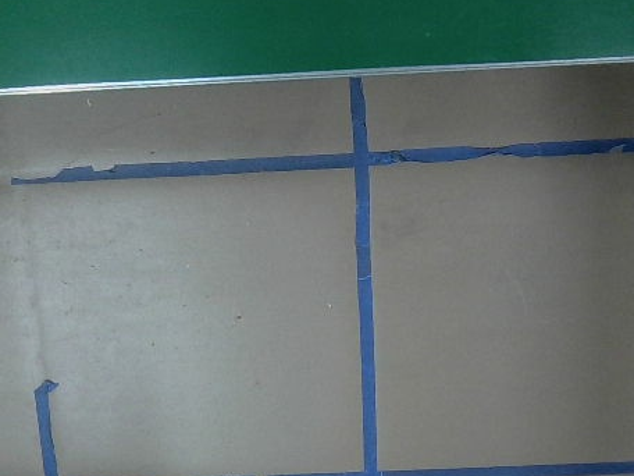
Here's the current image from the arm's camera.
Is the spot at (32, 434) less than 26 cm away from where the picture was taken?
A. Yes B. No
B.
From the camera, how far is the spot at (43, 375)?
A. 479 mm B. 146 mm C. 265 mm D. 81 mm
A.
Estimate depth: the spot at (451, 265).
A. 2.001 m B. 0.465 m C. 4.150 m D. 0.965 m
B.
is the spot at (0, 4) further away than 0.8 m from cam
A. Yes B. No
B.
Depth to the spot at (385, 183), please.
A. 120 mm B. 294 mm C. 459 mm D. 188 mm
C.
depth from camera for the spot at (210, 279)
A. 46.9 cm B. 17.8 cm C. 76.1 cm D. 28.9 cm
A.
